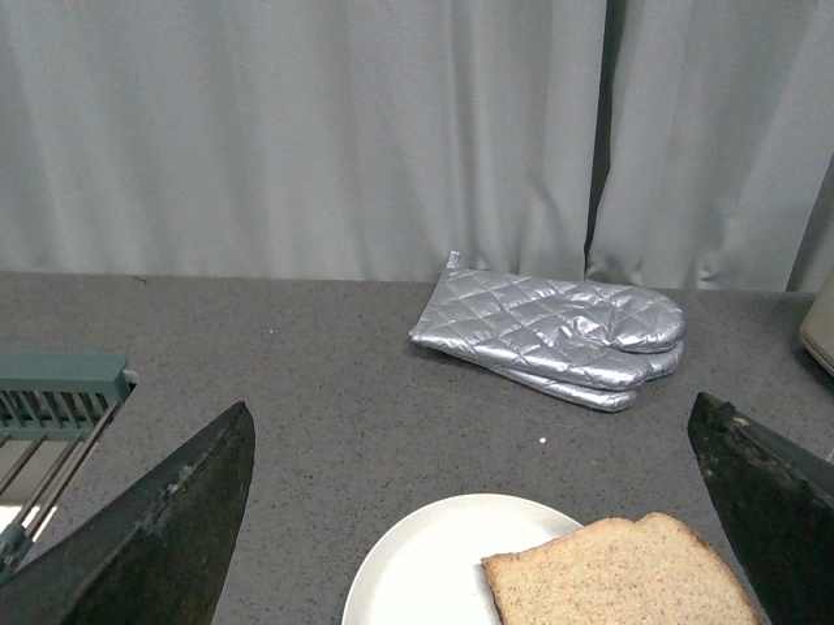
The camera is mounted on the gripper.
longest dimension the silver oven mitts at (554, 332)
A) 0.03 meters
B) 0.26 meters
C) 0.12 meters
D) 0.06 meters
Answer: B)
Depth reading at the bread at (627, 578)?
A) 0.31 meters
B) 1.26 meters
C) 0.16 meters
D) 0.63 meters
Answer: A)
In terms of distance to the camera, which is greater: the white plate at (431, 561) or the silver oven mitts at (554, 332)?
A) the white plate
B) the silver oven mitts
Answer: B)
